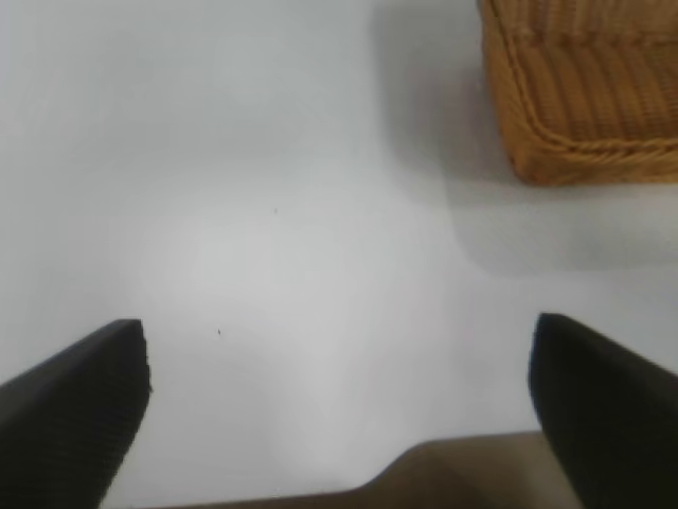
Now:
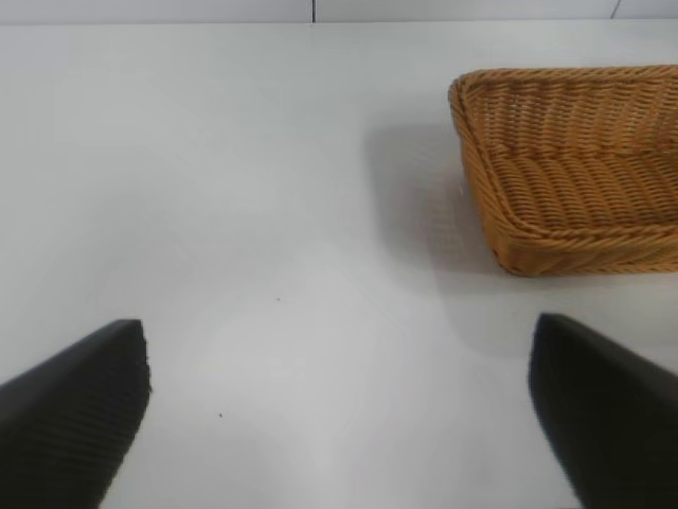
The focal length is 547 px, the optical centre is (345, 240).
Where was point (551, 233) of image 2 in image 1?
[579, 146]
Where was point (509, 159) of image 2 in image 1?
[534, 48]
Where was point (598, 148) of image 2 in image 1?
[634, 35]
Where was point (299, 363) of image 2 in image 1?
[299, 277]
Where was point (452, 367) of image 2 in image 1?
[459, 283]
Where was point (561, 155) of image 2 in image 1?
[594, 42]
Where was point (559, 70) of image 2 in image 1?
out of view
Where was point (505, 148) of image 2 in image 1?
[532, 34]
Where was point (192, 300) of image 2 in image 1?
[183, 208]
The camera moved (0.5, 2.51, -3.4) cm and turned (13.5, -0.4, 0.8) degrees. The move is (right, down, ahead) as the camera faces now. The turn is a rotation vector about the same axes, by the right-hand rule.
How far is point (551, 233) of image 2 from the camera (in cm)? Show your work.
In image 1: (579, 146)
Lens distortion: small
With the camera's turn undone = (579, 146) rotated by (-13.5, 0.4, -0.8) degrees = (580, 273)
Parallax in y = 273 − 233 = 40 px
Pixels from centre = 273 − 240 = 33 px
Depth = (focal length × move down − pixels from centre × move ahead) ÷ parallax = (547 × 2.51 − 33 × (-3.4)) ÷ 40 = (1372.97 − (-112.2)) ÷ 40 = 1485.17 ÷ 40 = 37.1 cm
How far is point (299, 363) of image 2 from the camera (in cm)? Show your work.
In image 1: (299, 277)
Lens distortion: small
With the camera's turn undone = (299, 277) rotated by (-13.5, 0.4, -0.8) degrees = (302, 412)
Parallax in y = 412 − 363 = 49 px
Pixels from centre = 412 − 240 = 172 px
Depth = (focal length × move down − pixels from centre × move ahead) ÷ parallax = (547 × 2.51 − 172 × (-3.4)) ÷ 49 = (1372.97 − (-584.8)) ÷ 49 = 1957.77 ÷ 49 = 40.0 cm
